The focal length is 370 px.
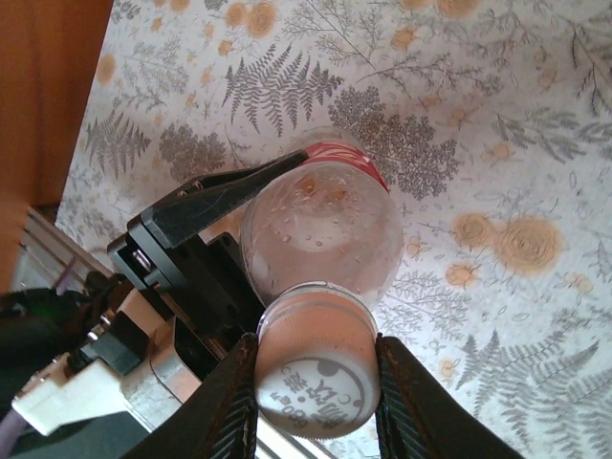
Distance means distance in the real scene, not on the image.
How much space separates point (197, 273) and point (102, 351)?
0.204 ft

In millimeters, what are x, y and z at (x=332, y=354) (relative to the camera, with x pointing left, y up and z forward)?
(-6, -27, 84)

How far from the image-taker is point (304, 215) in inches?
5.92

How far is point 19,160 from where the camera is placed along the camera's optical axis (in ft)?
1.99

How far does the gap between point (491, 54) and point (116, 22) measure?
1.750 feet

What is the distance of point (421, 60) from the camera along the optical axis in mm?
333

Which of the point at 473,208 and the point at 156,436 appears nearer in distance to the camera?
the point at 156,436

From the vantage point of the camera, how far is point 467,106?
31.3 centimetres

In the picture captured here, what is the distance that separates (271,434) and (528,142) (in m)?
0.38

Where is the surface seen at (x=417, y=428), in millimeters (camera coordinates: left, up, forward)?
(-18, -32, 61)

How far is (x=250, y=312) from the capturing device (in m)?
0.20

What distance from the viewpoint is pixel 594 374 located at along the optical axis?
267 mm

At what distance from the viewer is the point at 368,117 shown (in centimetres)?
35.6

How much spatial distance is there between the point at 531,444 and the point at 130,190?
0.54 meters

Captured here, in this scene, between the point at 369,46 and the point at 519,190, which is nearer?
the point at 519,190

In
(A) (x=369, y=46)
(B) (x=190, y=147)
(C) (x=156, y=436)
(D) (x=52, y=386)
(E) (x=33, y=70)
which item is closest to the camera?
(C) (x=156, y=436)

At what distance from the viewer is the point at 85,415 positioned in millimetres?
127
